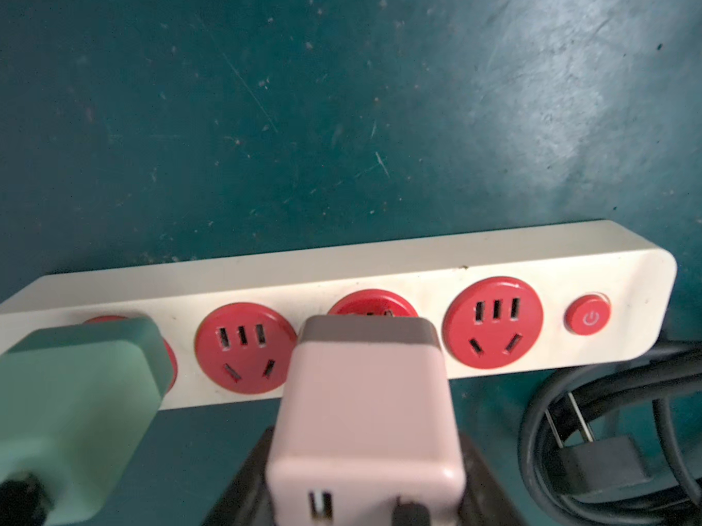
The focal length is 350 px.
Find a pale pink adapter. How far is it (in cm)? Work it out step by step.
Location: (358, 409)
Endpoints: (278, 412), (463, 458)
Size in the image = √((463 - 278)² + (458 - 412)²) = 191 px
Actual size ≈ 4.0 cm
Distance from the camera = focal length × actual size / size in the image = 350 × 4.0 / 191 = 7.3 cm
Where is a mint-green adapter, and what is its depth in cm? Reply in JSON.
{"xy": [37, 409], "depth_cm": 7.9}
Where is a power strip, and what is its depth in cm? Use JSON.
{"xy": [412, 268], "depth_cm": 11.9}
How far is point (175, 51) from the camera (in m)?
0.111
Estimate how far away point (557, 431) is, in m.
0.158
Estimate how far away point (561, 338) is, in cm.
13.0
